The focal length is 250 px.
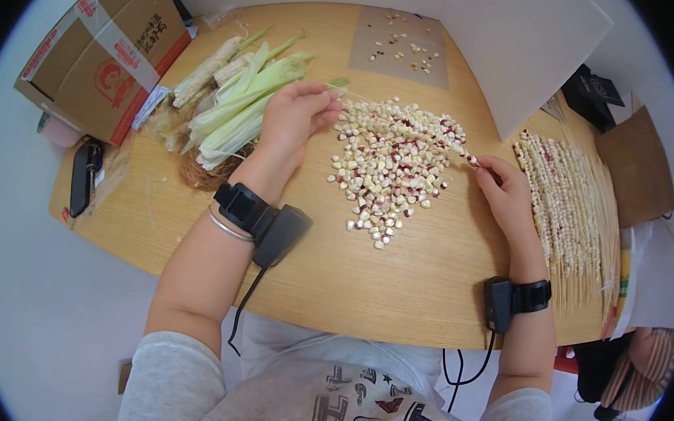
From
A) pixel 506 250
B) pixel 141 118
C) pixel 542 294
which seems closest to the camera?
pixel 542 294

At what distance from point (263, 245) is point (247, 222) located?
0.096ft

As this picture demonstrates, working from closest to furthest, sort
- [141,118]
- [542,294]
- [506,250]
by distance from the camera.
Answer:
[542,294] → [506,250] → [141,118]

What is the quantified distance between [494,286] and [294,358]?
0.988 ft

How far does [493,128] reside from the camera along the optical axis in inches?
13.01

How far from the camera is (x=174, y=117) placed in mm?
309

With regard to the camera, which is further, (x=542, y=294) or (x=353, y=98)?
(x=353, y=98)

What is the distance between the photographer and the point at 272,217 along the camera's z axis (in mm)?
244

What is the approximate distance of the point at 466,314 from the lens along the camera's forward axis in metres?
0.262

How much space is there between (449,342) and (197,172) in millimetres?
383

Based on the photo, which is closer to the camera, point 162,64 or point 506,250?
point 506,250

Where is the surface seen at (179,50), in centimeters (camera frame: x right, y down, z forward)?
(-32.2, -34.2, 35.5)

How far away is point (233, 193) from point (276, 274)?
109 millimetres

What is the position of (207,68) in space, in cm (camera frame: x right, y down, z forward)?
(-21.2, -24.1, 31.9)

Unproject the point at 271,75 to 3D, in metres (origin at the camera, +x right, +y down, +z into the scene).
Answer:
(-0.088, -0.187, 0.294)

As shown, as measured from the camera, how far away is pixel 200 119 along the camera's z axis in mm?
246

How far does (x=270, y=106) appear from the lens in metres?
0.251

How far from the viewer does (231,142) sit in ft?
0.919

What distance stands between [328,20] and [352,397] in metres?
0.592

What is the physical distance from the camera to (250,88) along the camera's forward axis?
11.36 inches

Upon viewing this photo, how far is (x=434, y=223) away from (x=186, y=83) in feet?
1.423

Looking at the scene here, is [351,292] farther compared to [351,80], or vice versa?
[351,80]

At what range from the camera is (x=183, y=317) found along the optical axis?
20.1 cm
